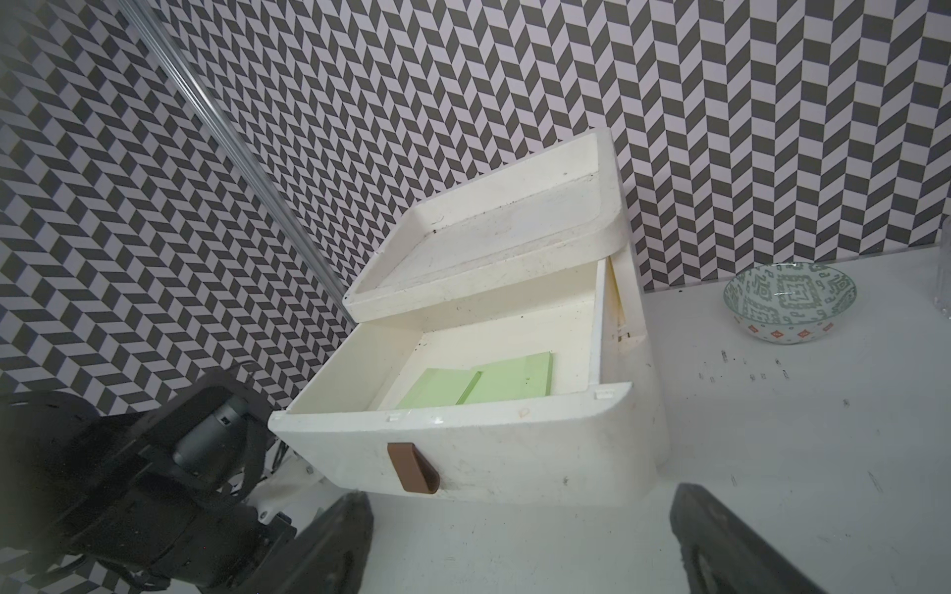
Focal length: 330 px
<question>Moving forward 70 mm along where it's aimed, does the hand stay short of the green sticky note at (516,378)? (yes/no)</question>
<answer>Yes</answer>
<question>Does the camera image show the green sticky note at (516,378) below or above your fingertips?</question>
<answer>Above</answer>
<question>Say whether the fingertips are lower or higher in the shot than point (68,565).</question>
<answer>Higher</answer>
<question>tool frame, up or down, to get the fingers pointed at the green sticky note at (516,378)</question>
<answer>Down</answer>
